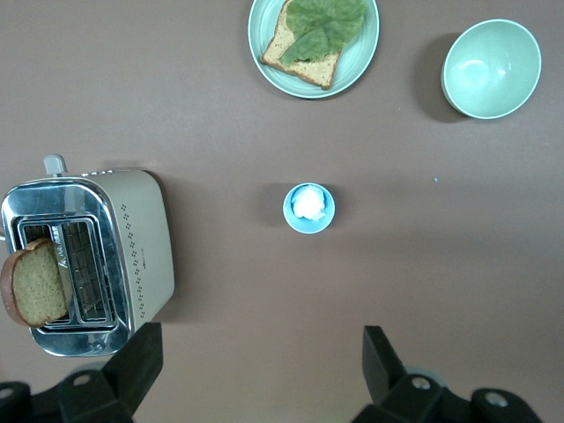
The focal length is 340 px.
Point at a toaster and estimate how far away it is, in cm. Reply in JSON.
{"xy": [102, 218], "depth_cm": 43.4}
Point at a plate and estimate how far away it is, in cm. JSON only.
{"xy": [357, 55], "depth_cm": 53.3}
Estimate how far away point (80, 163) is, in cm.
60.2
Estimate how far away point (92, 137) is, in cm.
59.1
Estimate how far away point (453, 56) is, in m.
0.506
